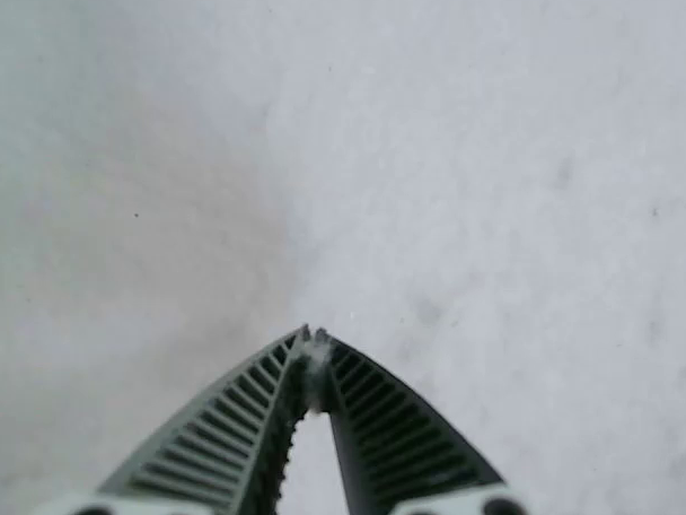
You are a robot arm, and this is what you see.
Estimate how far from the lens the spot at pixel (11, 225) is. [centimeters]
14.0
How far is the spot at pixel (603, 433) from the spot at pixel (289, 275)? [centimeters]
10.3
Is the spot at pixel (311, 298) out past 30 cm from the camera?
no
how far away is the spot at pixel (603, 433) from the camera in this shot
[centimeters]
15.1
